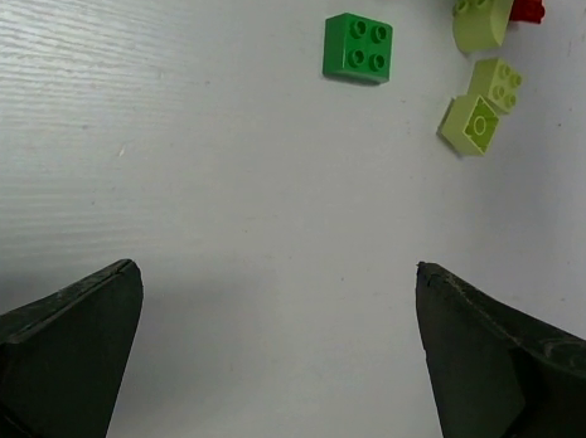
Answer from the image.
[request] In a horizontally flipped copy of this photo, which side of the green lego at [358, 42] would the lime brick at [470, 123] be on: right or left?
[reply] left
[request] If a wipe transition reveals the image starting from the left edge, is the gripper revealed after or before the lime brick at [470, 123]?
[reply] before
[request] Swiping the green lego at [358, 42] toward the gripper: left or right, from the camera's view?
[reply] left
